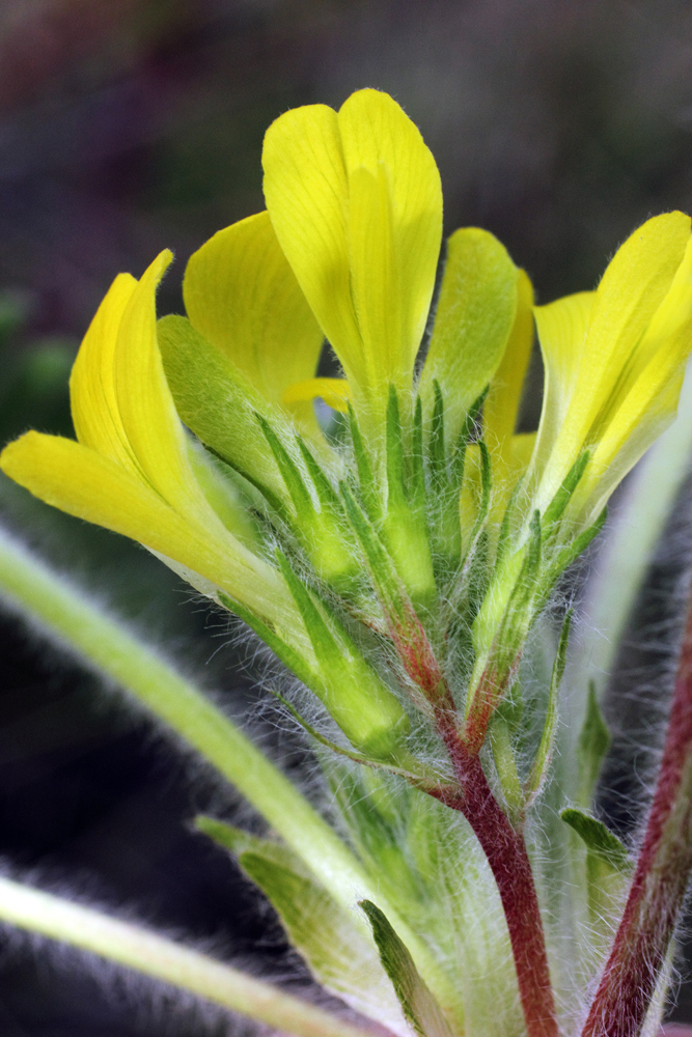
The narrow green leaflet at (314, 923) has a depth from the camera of 7 cm.
